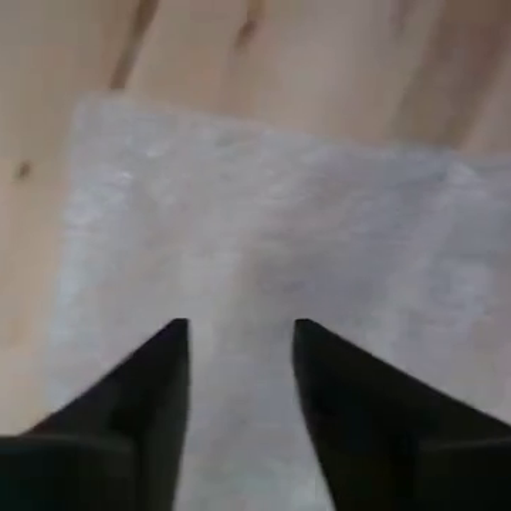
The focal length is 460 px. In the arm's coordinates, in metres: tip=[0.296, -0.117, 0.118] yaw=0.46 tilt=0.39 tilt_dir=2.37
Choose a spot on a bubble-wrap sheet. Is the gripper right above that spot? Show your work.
Bubble-wrap sheet: at (474, 264)
Where the gripper would land: (260, 303)
Error right in the image ≈ 0.102 m
Error up in the image ≈ 0.020 m
Image right, in the arm's axes = (cos(yaw), sin(yaw)) = (cos(0.46), sin(0.46)) = (0.896, 0.444)
Image up, in the arm's axes = (-sin(yaw), cos(yaw)) = (-0.444, 0.896)
Move = error right * image right + error up * image up = 0.102 * (0.896, 0.444) + 0.020 * (-0.444, 0.896) = (0.083, 0.063) m
Goal = tip + move = (0.296, -0.117) + (0.083, 0.063) = (0.379, -0.054) m
Length of the move = sqrt(0.083^2 + 0.063^2) = 0.104 m
Lined up (within 0.02 m)? 0.104 >= 0.02, so no
